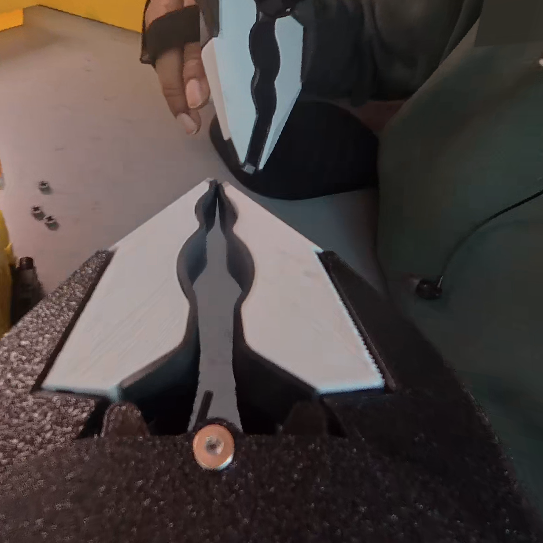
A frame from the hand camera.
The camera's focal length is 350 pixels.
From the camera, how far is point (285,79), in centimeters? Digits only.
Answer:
19.2
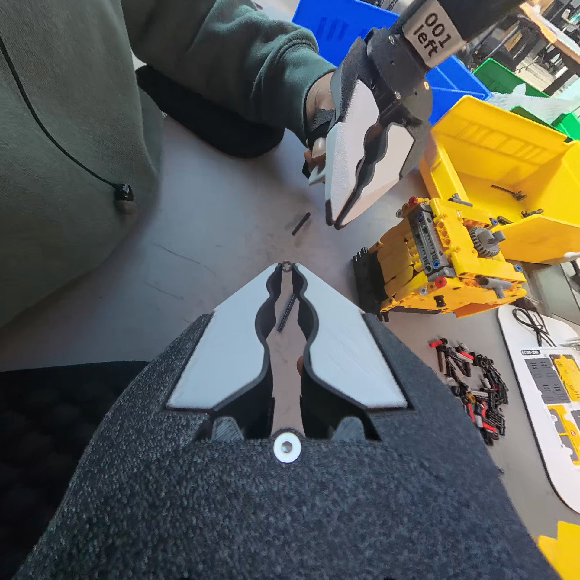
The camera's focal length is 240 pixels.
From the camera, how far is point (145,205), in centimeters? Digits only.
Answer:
22.5
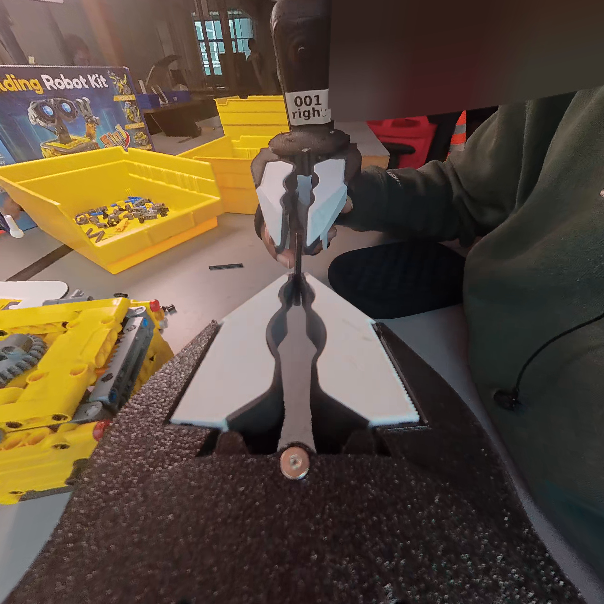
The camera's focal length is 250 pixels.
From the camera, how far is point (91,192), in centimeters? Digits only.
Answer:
50.1
